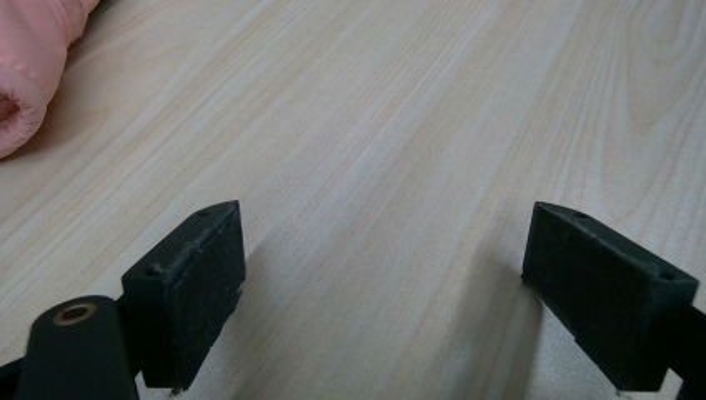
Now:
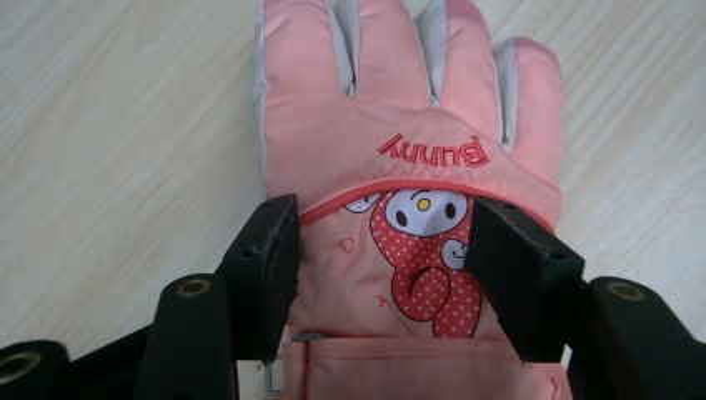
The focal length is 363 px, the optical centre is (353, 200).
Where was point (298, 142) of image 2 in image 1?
out of view
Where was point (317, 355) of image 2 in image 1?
out of view
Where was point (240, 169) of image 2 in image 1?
out of view
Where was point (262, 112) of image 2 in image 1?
out of view
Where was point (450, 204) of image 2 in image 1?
out of view
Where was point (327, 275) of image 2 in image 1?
out of view
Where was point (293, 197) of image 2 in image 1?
on the gripper
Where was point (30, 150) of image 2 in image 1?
out of view
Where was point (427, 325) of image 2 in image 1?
out of view
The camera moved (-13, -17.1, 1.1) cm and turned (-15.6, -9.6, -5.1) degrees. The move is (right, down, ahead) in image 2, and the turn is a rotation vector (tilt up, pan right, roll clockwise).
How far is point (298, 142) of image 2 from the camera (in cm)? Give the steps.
Same point in image 1: out of view, so can't triangulate
Depth by eye ≈ 9.1 cm
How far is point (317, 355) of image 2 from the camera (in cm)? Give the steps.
Same point in image 1: out of view, so can't triangulate
Depth by eye ≈ 8.3 cm
